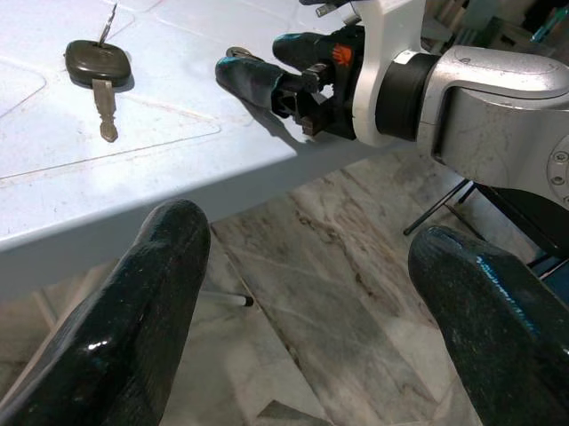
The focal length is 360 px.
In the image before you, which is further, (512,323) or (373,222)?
(373,222)

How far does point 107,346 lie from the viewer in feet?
0.178

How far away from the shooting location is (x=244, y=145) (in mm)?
211

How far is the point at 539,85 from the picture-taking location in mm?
148

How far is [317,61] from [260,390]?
0.798 m

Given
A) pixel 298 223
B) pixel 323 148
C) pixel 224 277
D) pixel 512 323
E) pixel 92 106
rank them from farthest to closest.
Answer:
1. pixel 298 223
2. pixel 224 277
3. pixel 323 148
4. pixel 92 106
5. pixel 512 323

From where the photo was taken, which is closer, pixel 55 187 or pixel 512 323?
pixel 512 323

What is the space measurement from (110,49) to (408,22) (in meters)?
0.170

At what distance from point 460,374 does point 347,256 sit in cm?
104.9

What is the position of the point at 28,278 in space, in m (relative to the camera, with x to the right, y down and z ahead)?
(-0.107, 0.026, 0.145)

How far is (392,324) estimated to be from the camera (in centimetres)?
102.7

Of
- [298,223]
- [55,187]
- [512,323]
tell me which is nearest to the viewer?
[512,323]

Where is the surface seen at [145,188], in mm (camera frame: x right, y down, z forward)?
(-68, -12, 168)

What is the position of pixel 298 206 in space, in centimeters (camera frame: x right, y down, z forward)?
(3.2, -2.6, 116.3)

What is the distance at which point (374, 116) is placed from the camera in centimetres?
19.4

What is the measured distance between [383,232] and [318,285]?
14.83 inches

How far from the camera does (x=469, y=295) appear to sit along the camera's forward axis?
7.4 centimetres

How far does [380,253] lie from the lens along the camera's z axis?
118.3cm

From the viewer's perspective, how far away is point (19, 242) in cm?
13.3

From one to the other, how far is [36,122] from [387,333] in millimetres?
997

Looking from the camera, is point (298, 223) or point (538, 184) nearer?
point (538, 184)

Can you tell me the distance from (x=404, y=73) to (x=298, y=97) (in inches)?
2.26

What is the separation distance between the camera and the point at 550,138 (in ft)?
0.492
